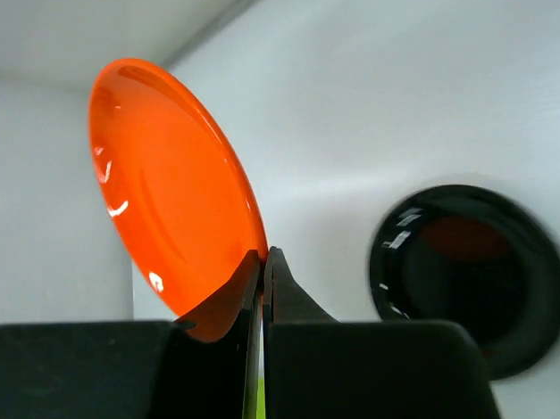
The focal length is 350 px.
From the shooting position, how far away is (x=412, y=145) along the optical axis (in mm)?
312

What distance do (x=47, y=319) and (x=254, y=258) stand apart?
821 millimetres

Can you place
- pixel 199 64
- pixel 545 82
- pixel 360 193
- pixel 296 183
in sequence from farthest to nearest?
pixel 199 64 > pixel 296 183 > pixel 360 193 > pixel 545 82

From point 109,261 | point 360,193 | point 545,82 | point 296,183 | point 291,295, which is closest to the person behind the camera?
point 291,295

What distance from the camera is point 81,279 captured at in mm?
799

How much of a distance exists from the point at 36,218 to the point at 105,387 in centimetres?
89.0

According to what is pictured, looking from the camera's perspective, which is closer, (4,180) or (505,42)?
(505,42)

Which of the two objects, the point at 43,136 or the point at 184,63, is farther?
the point at 43,136

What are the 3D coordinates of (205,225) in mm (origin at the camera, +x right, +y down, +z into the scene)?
(-38, 8, 181)

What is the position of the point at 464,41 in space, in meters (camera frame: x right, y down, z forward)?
(0.148, -0.135, 0.280)

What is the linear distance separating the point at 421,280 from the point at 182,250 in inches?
8.06

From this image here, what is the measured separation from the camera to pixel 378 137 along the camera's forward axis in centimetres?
33.8

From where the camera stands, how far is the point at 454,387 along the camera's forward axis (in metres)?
0.030

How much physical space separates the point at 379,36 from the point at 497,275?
0.239 m

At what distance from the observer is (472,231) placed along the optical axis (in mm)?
268

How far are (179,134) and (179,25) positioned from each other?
48.0 centimetres

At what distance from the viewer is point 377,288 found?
32.5cm

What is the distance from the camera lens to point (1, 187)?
2.377 feet

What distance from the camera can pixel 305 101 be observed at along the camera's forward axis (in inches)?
16.06

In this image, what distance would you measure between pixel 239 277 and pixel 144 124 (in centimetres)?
12.0

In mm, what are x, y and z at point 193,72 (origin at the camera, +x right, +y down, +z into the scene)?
(-149, -236, 605)

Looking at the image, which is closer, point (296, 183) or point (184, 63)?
point (296, 183)

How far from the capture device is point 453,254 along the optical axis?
0.918 feet
